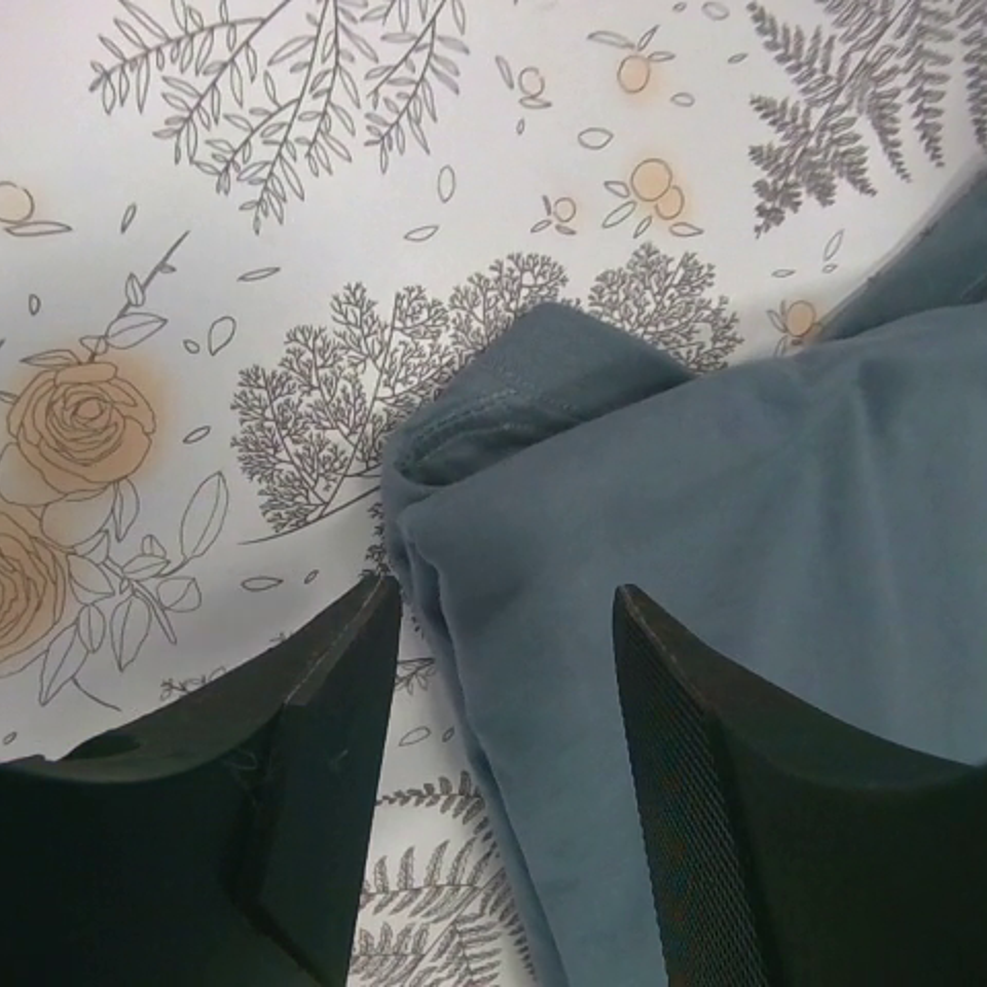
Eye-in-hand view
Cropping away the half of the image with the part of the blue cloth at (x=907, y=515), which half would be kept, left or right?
left
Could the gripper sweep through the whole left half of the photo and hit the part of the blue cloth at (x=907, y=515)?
no
